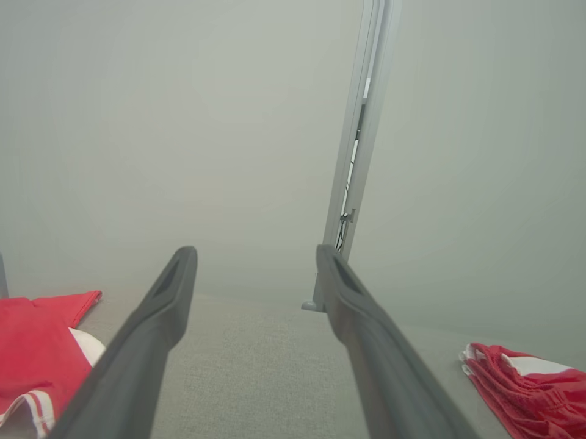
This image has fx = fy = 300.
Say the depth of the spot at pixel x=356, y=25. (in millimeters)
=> about 647 millimetres
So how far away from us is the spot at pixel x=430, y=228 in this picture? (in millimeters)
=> about 759 millimetres
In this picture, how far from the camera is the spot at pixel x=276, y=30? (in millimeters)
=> about 649 millimetres
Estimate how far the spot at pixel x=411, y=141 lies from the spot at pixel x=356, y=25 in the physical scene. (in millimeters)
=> about 277 millimetres
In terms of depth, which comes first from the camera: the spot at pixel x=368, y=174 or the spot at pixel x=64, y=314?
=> the spot at pixel x=64, y=314
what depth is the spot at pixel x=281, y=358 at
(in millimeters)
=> about 376 millimetres
